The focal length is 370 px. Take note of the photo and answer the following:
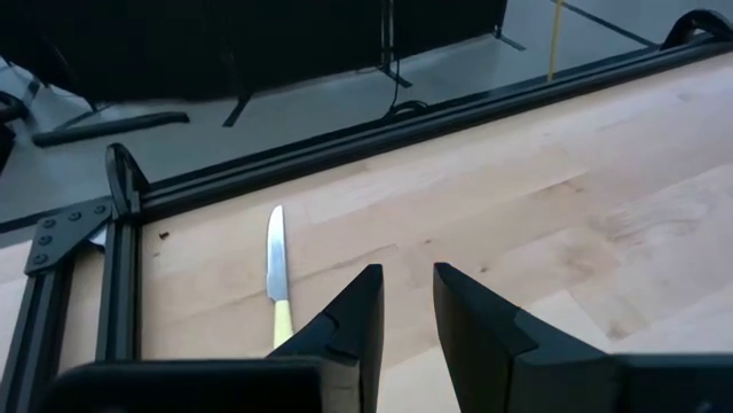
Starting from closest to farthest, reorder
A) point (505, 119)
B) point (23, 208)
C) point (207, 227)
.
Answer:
point (207, 227) < point (505, 119) < point (23, 208)

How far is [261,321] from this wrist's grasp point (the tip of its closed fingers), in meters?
0.200

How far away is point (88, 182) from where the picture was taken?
1.608m

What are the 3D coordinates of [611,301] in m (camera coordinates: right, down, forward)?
(0.183, 0.068, 0.278)

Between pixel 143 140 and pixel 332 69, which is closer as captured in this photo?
pixel 143 140

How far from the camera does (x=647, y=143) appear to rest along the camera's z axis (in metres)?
0.395

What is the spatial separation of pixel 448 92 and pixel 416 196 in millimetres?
1875

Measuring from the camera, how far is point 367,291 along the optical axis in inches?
3.35

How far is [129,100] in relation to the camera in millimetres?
2066

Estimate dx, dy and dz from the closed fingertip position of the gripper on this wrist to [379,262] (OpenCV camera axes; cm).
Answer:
(-0.2, 2.3, 20.0)

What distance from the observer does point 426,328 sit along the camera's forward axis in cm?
27.0

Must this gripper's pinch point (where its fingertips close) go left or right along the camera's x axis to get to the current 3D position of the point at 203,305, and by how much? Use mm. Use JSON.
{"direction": "left", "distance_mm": 139}

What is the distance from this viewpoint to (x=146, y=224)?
34.3 centimetres

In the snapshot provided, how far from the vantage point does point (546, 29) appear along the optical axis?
8.451 ft

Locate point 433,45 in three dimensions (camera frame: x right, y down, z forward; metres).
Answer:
(0.413, -1.067, 2.383)

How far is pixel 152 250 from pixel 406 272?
0.222 m

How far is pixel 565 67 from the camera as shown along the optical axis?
2.213 meters

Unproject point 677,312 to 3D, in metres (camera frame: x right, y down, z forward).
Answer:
(0.227, 0.075, 0.270)

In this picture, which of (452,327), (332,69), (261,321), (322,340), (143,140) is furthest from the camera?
(332,69)

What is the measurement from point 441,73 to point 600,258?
82.94 inches

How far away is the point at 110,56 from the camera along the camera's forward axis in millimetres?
1882

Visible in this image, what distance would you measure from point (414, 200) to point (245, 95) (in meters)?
1.995

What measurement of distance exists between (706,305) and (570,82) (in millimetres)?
294

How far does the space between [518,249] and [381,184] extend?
14.0 centimetres

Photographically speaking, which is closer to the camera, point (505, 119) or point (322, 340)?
point (322, 340)

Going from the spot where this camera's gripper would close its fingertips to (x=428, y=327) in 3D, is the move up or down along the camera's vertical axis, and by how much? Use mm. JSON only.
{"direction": "down", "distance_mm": 66}

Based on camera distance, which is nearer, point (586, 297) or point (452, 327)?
point (452, 327)
